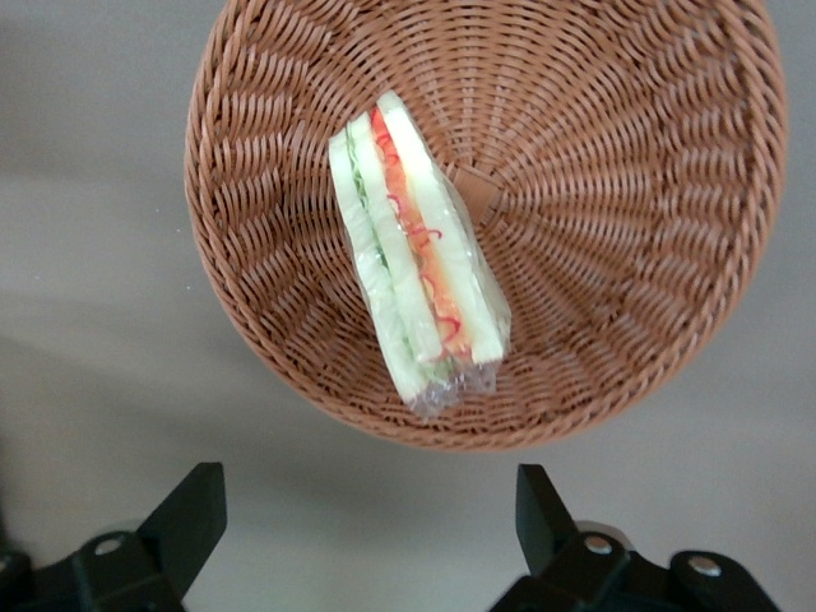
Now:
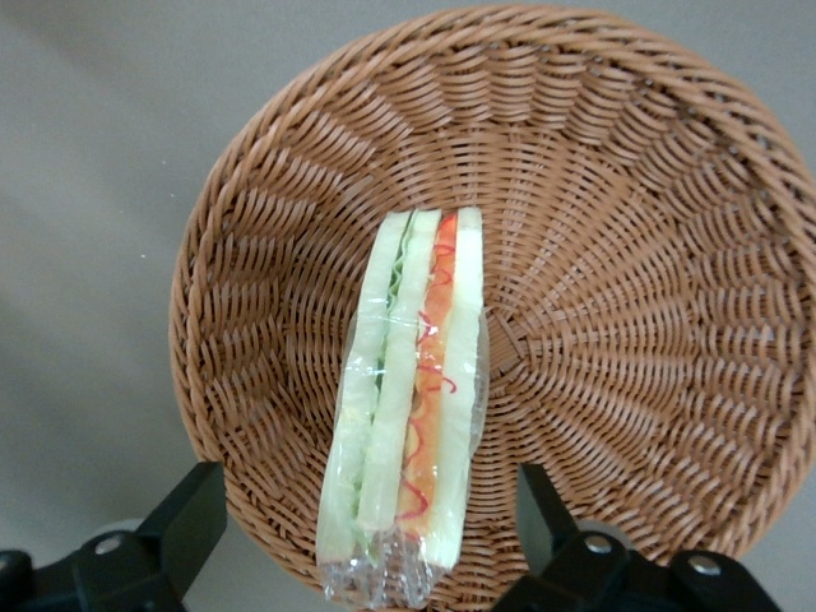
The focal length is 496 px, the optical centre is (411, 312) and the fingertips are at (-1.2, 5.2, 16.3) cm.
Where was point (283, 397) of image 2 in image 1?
[346, 328]
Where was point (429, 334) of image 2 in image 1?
[401, 207]
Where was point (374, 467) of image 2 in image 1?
[408, 319]
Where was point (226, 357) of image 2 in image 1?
[284, 320]
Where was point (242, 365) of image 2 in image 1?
[300, 320]
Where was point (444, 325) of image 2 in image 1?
[408, 193]
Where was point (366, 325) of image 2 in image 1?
[355, 229]
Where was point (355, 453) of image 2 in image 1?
[391, 317]
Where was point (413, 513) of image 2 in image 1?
[452, 334]
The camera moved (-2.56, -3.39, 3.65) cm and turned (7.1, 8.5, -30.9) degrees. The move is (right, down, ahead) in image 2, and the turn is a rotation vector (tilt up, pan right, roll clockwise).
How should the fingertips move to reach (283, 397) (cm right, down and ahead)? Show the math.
Same point in image 1: (346, 328)
Lens distortion: small
Corrected for the turn = (346, 328) rotated by (-7.1, -8.5, 30.9) degrees = (256, 331)
Shift in y = 331 - 397 = -66 px
Pixels from centre = 331 - 312 = 19 px
Depth = (focal length × move down - pixels from centre × move ahead) / shift = (496 × (-3.39) - 19 × 3.65) / (-66) = (-1681.44 - 69.35) / (-66) = -1750.79 / (-66) = 26.5 cm
Right of the camera = (x - centre x) × depth / focal length = (283 - 411) × 26.5 / 496 = -6.8 cm
Down from the camera = (y - centre y) × depth / focal length = (397 - 312) × 26.5 / 496 = 4.5 cm
From the fingertips = (right, down, depth) - fingertips = (-6.8, 4.5, 26.5) - (-1.2, 5.2, 16.3) = (-5.6, -0.7, 10.2) cm
Between the fingers? no
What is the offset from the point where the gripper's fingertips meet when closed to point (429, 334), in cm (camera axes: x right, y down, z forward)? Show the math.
Same point in image 1: (401, 207)
Lens distortion: small
Corrected for the turn = (401, 207) rotated by (-7.1, -8.5, 30.9) degrees = (370, 257)
Shift in y = 257 - 334 = -77 px
Pixels from centre = 257 - 312 = -55 px
Depth = (focal length × move down - pixels from centre × move ahead) / shift = (496 × (-3.39) - (-55) × 3.65) / (-77) = (-1681.44 - (-200.75)) / (-77) = -1480.69 / (-77) = 19.2 cm
Right of the camera = (x - centre x) × depth / focal length = (429 - 411) × 19.2 / 496 = 0.7 cm
Down from the camera = (y - centre y) × depth / focal length = (334 - 312) × 19.2 / 496 = 0.9 cm
From the fingertips = (right, down, depth) - fingertips = (0.7, 0.9, 19.2) - (-1.2, 5.2, 16.3) = (1.9, -4.3, 2.9) cm
Between the fingers? no
